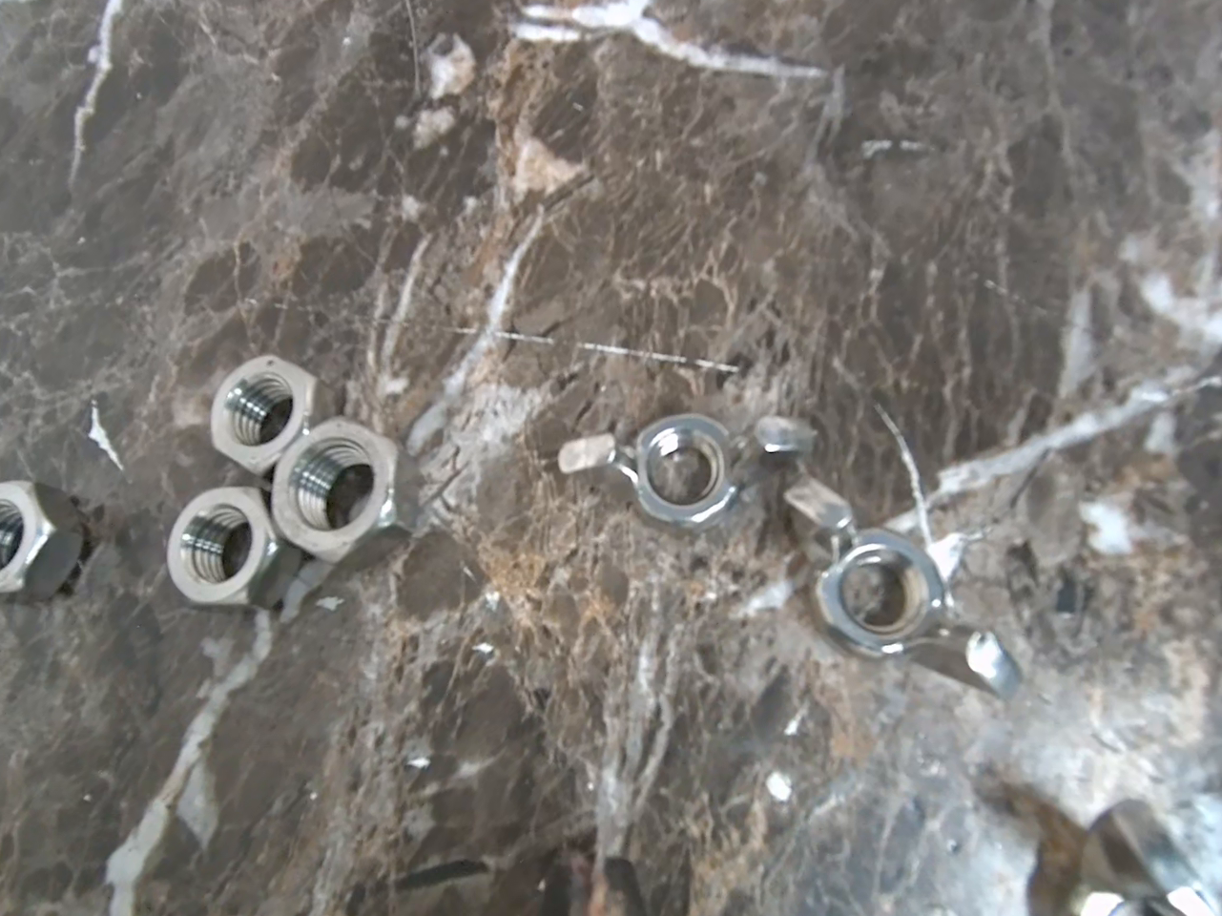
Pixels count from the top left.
Planning a pinch grasp: is the stray nut at x=346, y=479 narrower than the 0.011 metres finger gap? Return JSON.
Answer:
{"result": false}
How far does the silver nut at x=16, y=527 lie from the point of view of this shot? Give it in m. Return JSON.
Answer:
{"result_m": 0.134}
Please report the distance between the lens and the stray nut at x=346, y=479. Give it in m. Return JSON.
Answer:
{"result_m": 0.130}
how far between the silver nut at x=16, y=527 and the stray nut at x=346, y=479
Give it in m. Return JSON.
Answer:
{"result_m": 0.071}
